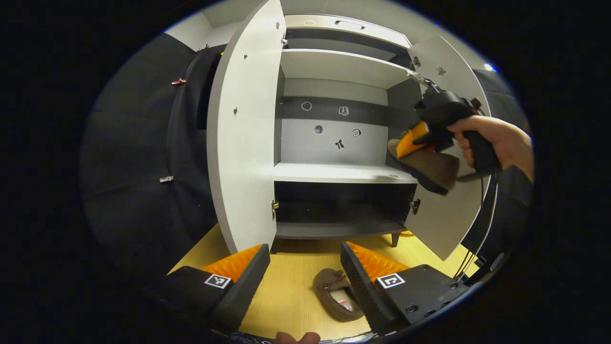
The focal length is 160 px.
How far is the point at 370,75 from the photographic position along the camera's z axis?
46.5 centimetres

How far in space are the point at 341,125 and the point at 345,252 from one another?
0.618 meters

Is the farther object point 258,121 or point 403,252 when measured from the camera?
point 403,252

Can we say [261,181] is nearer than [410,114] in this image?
Yes

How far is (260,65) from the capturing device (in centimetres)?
19.8

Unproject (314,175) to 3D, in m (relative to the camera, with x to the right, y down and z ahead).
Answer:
(0.025, 0.004, 0.410)

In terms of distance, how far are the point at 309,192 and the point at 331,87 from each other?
0.559 meters

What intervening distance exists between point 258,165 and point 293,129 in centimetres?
42.0

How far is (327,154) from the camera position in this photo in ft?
2.183

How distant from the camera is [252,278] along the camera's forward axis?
8.6 cm

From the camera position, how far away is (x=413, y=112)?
0.420m

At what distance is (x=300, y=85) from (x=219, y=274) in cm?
73.9

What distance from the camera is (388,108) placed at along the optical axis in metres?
0.598

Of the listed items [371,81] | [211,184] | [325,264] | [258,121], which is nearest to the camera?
[211,184]

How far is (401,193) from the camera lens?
49.7cm

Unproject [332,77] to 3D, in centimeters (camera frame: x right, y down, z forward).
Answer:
(12.1, -48.6, 54.2)

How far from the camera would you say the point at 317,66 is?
0.451 metres

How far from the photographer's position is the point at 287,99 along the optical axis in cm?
59.7

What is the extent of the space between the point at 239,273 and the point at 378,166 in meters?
0.653

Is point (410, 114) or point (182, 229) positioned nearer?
point (410, 114)

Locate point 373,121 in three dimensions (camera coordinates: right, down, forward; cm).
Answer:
(31.8, -27.7, 62.6)

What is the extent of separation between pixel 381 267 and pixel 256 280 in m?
0.099

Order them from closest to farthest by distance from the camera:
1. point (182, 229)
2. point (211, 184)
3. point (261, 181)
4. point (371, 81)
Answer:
point (211, 184), point (261, 181), point (371, 81), point (182, 229)
